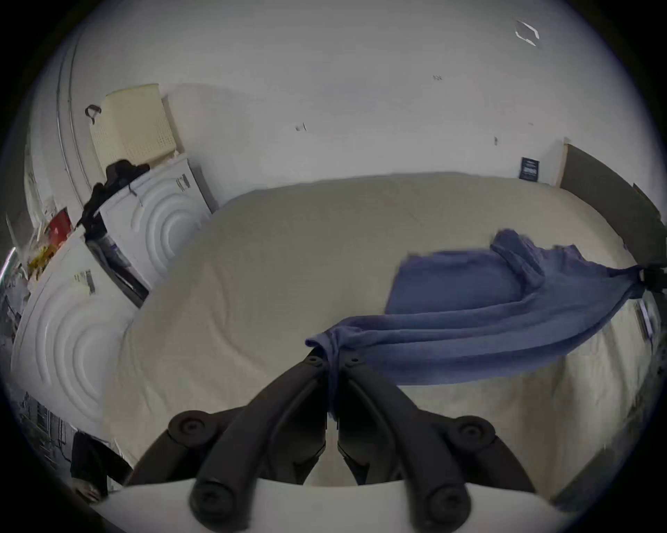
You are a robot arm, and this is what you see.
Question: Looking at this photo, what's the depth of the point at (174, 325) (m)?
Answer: Looks like 0.344m.

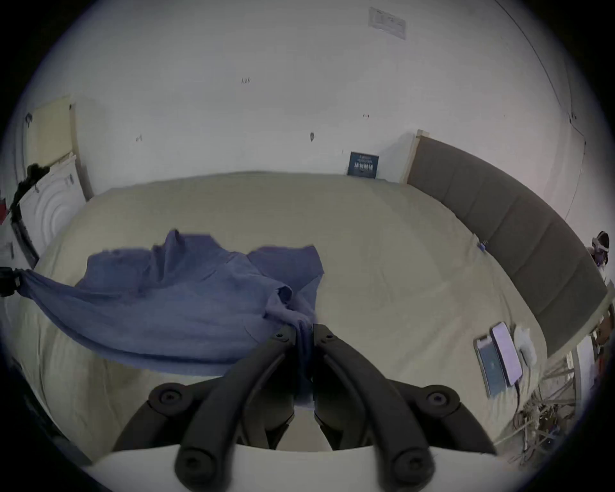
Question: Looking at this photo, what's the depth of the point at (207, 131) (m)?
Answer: Looks like 0.692m.

